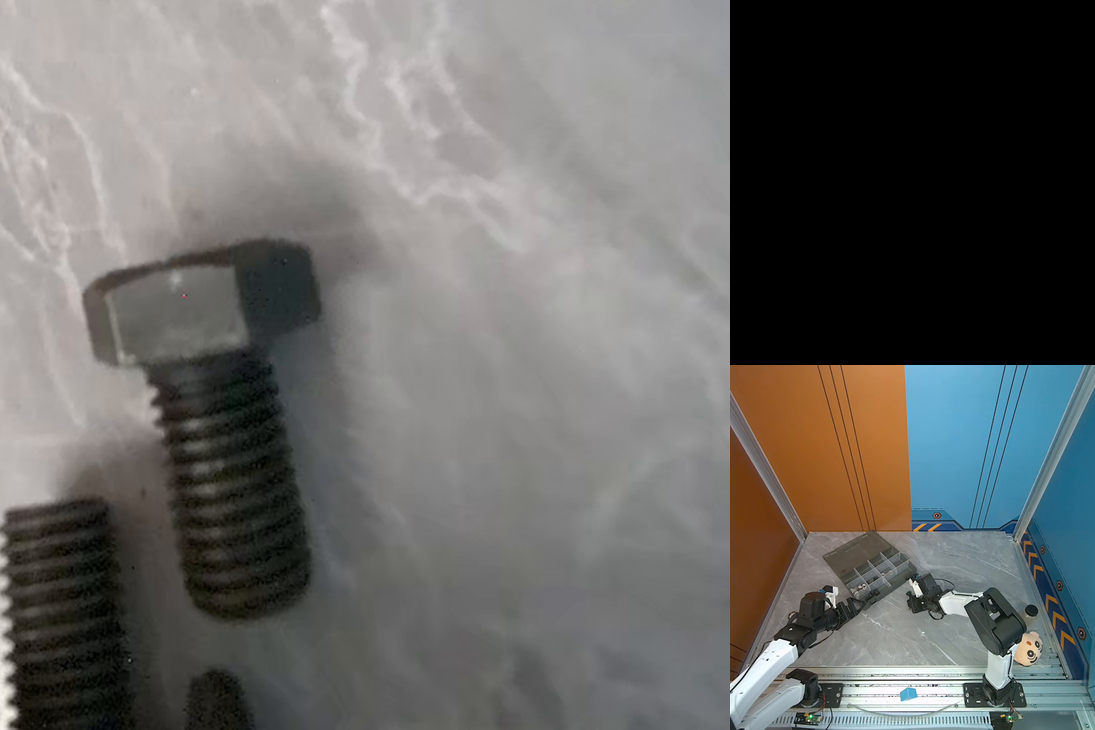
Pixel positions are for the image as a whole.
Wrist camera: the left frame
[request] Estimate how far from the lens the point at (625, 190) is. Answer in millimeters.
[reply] around 102 mm
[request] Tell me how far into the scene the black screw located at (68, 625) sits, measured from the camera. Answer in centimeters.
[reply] around 9.2 cm
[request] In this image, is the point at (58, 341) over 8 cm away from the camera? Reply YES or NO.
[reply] YES
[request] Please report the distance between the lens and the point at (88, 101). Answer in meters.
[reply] around 0.105 m
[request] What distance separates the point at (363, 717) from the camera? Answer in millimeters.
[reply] around 104 mm
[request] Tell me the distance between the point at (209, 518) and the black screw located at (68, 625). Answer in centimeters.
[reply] around 1.8 cm
